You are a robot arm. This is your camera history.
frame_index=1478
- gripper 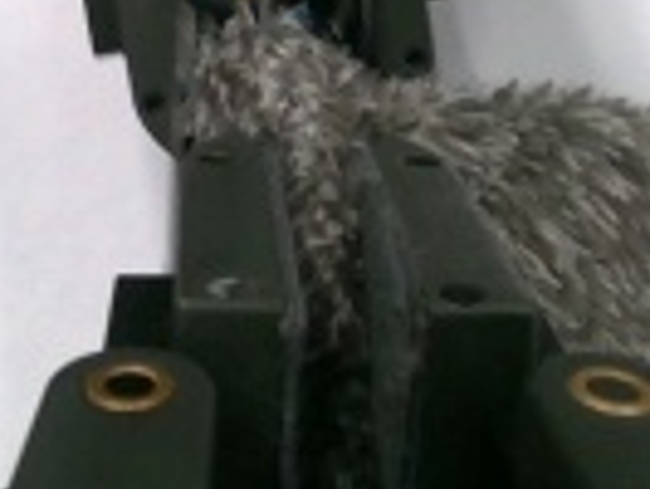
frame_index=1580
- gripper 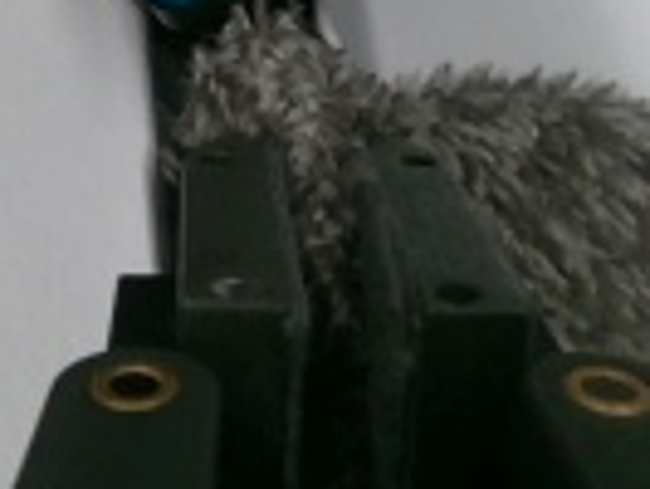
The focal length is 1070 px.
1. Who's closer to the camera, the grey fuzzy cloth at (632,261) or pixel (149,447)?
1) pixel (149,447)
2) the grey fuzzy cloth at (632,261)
1
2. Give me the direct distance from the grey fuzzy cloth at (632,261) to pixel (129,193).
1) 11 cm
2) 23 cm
1
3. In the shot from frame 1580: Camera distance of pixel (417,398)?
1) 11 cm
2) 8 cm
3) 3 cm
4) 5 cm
2
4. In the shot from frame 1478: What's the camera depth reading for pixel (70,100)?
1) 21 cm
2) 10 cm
1
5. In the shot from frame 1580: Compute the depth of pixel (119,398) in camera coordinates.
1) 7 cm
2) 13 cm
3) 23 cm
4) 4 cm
1
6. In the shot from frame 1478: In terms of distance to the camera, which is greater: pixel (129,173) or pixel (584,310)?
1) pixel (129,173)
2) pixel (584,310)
1
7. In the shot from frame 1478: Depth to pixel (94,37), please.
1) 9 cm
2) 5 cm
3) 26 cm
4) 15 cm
4
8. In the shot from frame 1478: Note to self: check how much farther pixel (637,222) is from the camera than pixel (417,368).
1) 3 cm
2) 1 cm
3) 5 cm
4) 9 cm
1
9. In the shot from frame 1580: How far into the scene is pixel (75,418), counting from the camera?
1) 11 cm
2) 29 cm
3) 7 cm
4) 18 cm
3
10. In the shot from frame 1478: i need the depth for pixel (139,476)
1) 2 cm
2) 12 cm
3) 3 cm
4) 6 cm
4
